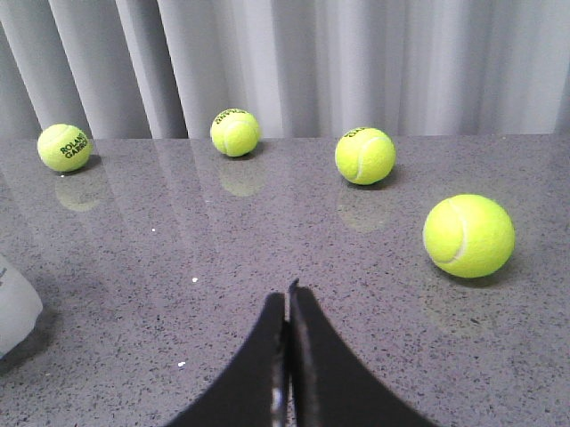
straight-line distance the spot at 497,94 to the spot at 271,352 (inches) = 24.3
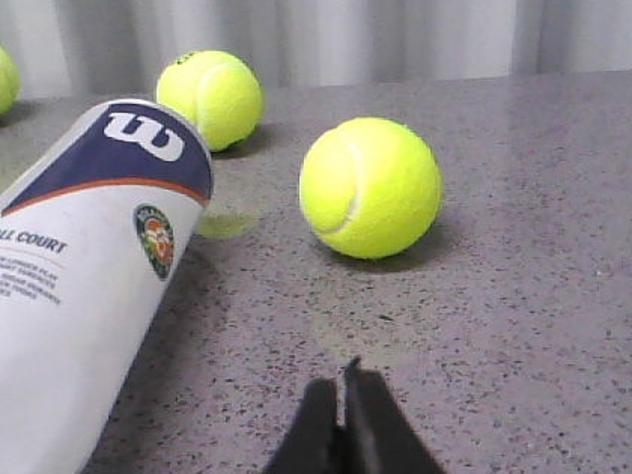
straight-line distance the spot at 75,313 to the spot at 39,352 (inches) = 0.8
